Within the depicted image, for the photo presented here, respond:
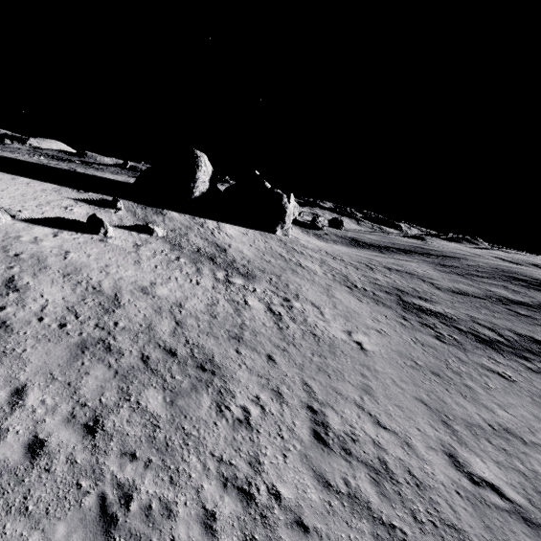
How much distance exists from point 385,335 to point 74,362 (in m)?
16.2

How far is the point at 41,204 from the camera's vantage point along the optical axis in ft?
70.0

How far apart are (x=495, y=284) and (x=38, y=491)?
51.1 m

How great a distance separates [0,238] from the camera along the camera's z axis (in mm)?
15270

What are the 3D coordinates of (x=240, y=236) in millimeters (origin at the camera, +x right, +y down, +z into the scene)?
(-3300, -3797, 34569)

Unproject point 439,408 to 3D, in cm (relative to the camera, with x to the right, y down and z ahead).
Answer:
(695, 569, 1231)

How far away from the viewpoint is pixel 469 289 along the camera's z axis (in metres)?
37.0

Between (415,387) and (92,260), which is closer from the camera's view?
(415,387)

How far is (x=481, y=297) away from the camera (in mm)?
34066

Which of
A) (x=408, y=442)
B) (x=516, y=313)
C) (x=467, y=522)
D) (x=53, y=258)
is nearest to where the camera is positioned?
(x=467, y=522)

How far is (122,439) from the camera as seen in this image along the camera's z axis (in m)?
7.37

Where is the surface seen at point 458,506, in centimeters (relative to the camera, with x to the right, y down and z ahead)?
(505, 634, 793)

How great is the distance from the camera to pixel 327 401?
436 inches

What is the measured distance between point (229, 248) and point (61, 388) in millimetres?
21175

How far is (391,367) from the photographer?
14.9 metres

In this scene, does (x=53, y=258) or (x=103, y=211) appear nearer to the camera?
(x=53, y=258)

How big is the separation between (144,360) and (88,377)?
1814 mm

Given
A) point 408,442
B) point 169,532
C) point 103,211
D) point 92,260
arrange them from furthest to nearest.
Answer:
point 103,211 > point 92,260 > point 408,442 > point 169,532

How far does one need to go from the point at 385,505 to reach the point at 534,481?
19.5 feet

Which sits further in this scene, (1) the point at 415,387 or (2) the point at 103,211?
(2) the point at 103,211

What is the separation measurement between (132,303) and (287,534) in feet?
36.2

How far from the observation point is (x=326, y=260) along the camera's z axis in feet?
119

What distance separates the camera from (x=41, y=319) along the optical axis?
35.6ft
